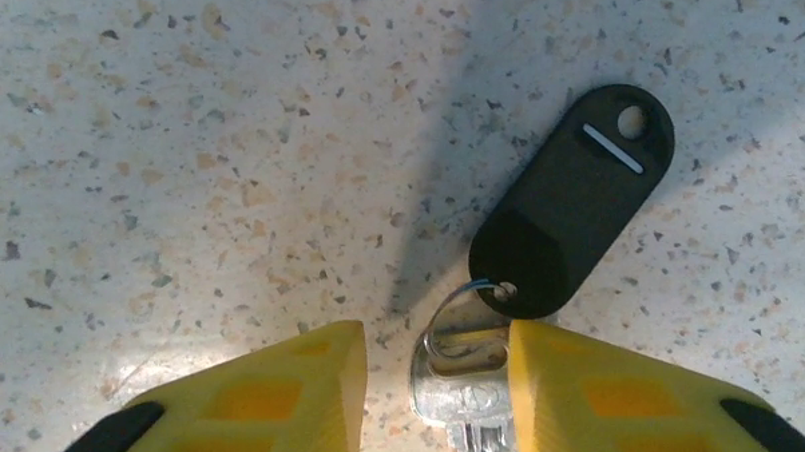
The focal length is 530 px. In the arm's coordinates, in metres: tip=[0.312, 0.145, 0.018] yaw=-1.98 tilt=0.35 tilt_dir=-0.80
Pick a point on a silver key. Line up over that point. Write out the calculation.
Silver key: at (462, 388)
Where the gripper would land: (433, 332)
Offset right in the image ≈ 0.005 m
Offset up in the image ≈ -0.012 m
Image right, in the arm's axes = (cos(yaw), sin(yaw)) = (cos(-1.98), sin(-1.98)) = (-0.398, -0.917)
Image up, in the arm's axes = (-sin(yaw), cos(yaw)) = (0.917, -0.398)
Move = offset right × image right + offset up × image up = 0.005 × (-0.398, -0.917) + (-0.012) × (0.917, -0.398) = (-0.013, 0.000) m
New position = tip + move = (0.312, 0.145) + (-0.013, 0.000) = (0.299, 0.145) m
Distance to move = √((-0.013)² + 0.000²) = 0.013 m
Lined up before the move (within 0.02 m)? 0.013 < 0.02, so yes
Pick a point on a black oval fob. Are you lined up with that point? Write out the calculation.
Black oval fob: at (574, 201)
Where the gripper would land: (433, 332)
Offset right in the image ≈ 0.025 m
Offset up in the image ≈ 0.025 m
Image right, in the arm's axes = (cos(yaw), sin(yaw)) = (cos(-1.98), sin(-1.98)) = (-0.398, -0.917)
Image up, in the arm's axes = (-sin(yaw), cos(yaw)) = (0.917, -0.398)
Move = offset right × image right + offset up × image up = 0.025 × (-0.398, -0.917) + 0.025 × (0.917, -0.398) = (0.013, -0.033) m
New position = tip + move = (0.312, 0.145) + (0.013, -0.033) = (0.325, 0.112) m
Distance to move = √(0.013² + (-0.033)²) = 0.035 m
Lined up (within 0.02 m)? 0.035 ≥ 0.02, so no
